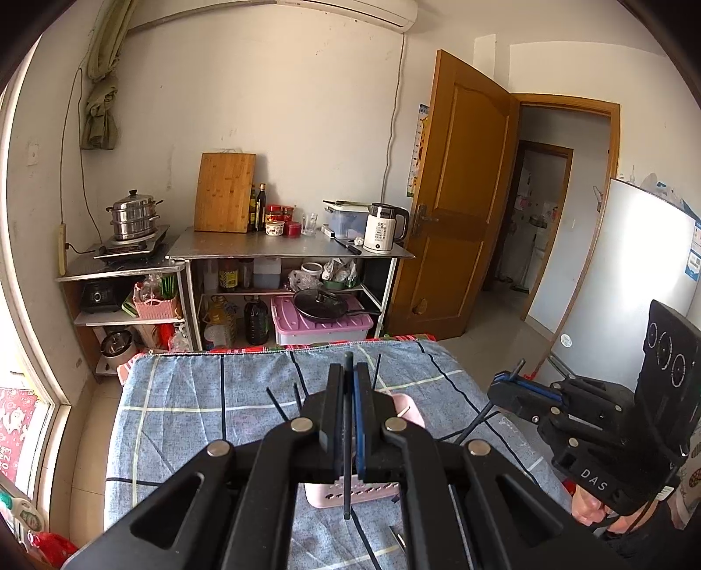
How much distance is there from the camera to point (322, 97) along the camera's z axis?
1.214 metres

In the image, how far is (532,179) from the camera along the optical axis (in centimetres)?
271.4

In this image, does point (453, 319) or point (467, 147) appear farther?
point (453, 319)

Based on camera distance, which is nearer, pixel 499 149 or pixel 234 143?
pixel 234 143

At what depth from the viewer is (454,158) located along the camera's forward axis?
129.2cm

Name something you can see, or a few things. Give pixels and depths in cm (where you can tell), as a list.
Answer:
- cutting board (224, 193): 125.0 cm
- blue checked tablecloth (184, 394): 42.5 cm
- steel counter (285, 247): 123.3 cm
- steamer pot (133, 215): 88.6 cm
- wooden door (455, 197): 142.4 cm
- white fridge (621, 280)

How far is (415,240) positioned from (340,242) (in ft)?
1.425

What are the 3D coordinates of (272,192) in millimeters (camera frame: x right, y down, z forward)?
(-418, -616, 1400)

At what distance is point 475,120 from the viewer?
3.936 ft

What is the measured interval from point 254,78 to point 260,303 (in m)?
1.346

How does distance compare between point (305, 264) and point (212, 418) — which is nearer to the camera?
point (212, 418)

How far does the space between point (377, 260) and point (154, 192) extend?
4.606 feet

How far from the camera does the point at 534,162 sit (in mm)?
2466

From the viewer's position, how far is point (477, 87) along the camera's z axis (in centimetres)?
108.8

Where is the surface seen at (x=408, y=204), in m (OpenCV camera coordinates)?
(0.418, -0.652, 1.710)

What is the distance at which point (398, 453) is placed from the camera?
0.071 m

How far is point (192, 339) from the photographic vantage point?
45.69 inches

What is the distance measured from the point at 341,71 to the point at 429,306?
1.628 metres
